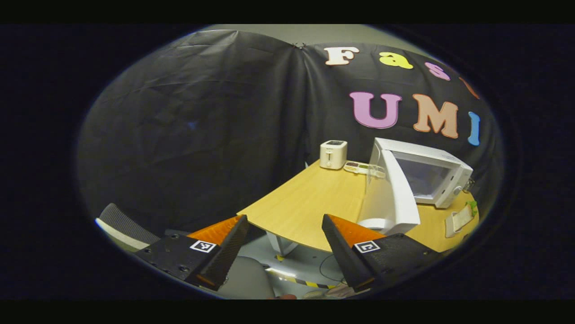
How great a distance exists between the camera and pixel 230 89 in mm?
505

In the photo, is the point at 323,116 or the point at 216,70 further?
the point at 323,116

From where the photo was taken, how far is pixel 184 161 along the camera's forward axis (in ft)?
1.47

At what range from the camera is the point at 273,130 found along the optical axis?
0.73m

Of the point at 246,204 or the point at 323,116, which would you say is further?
the point at 323,116

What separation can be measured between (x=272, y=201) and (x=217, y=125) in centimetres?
39.9

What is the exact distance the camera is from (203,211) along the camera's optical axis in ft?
1.76

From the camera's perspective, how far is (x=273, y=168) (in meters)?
0.79

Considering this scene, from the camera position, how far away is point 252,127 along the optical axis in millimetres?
637

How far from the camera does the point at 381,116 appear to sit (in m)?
0.67

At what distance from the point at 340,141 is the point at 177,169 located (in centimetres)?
89.2

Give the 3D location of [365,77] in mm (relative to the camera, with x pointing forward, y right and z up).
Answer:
(629, 486, 611)

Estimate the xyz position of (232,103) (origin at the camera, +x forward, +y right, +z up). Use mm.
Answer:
(533, -237, 298)

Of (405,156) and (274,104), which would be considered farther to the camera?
(274,104)

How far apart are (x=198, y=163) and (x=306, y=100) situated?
0.79 meters

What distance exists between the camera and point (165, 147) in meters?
0.38

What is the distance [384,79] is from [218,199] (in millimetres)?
1166

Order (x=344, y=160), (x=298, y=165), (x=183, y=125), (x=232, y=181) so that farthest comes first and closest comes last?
(x=298, y=165)
(x=344, y=160)
(x=232, y=181)
(x=183, y=125)

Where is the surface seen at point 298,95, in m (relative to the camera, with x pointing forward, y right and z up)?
(0.806, 0.071, 0.490)

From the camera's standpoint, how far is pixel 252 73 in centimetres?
55.0

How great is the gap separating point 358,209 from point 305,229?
20.3 cm

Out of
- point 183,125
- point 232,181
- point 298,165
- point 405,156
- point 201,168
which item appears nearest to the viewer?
point 405,156

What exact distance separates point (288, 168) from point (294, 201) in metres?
0.48
